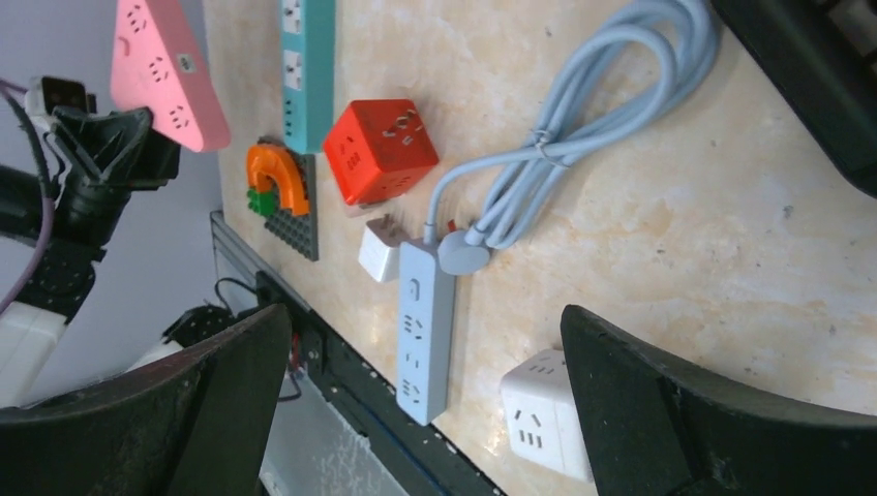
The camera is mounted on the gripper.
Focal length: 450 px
<question>So is the white charger located at x=546, y=441 left of the fingers, or right of them?</question>
<answer>right</answer>
<question>How far am I from the pink power strip located at x=159, y=80, measured at the fingertips? [inches] Digits only.</question>
<answer>15.2</answer>
<question>if the hand moves 10 in straight ahead, does it still fall short of the white two-pin plug located at x=385, y=235</question>
<answer>No</answer>
<question>Tell me the sideways distance I'd have to cover to line up with the light blue power strip located at x=314, y=93. [inches] Digits only. Use signs: + is right.</question>
<answer>-4.5</answer>
<question>Give the along-axis distance from the fingertip plane to the light blue power strip located at x=314, y=93. [inches] Digits only.</question>
<answer>12.1</answer>
